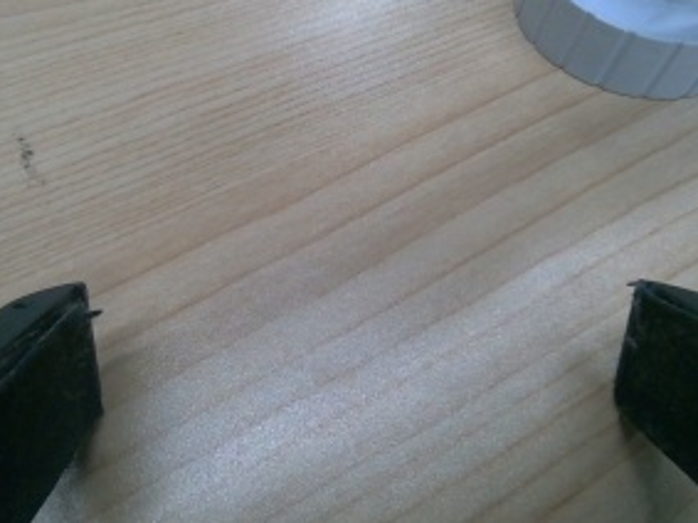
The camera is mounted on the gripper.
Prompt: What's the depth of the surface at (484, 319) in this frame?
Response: 10.5 cm

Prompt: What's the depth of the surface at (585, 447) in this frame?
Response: 9.5 cm

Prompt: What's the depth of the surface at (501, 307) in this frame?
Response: 10.7 cm

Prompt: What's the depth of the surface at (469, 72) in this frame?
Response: 13.5 cm

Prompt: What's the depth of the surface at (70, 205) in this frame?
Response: 11.0 cm

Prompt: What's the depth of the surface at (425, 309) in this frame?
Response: 10.5 cm

